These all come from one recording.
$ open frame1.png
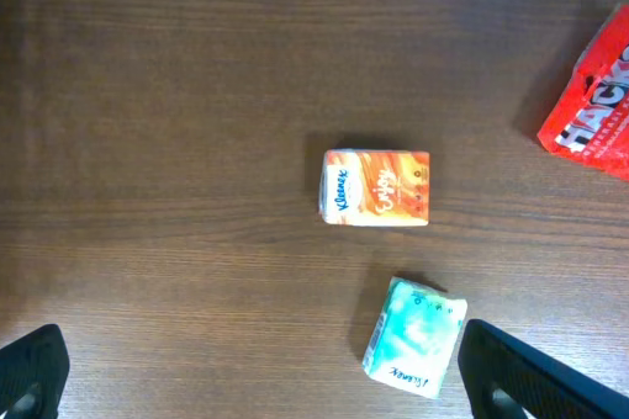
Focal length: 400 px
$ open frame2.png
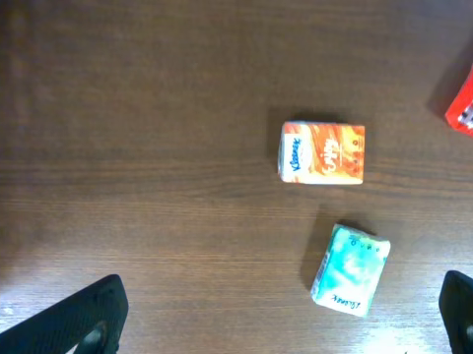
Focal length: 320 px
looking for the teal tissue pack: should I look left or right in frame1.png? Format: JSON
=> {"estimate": "right"}
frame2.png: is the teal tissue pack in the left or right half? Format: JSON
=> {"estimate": "right"}
